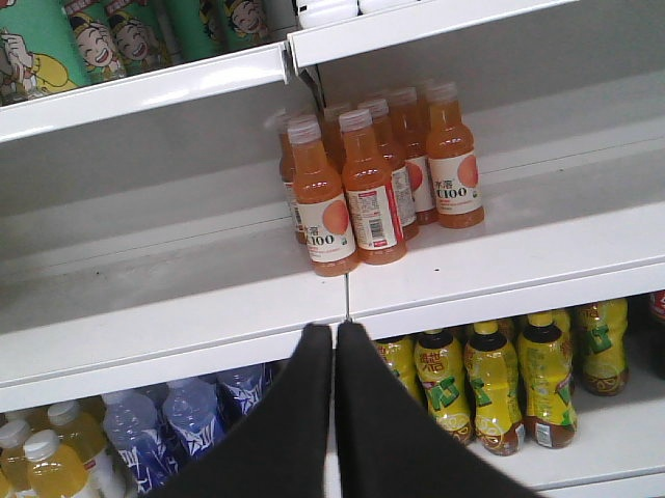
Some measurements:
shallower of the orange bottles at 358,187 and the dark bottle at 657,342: orange bottles
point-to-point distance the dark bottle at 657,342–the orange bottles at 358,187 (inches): 20.3
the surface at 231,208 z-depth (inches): 34.8
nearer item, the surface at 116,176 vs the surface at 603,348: surface at 603,348
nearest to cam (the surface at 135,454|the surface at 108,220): surface at 135,454
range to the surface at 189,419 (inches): 27.9
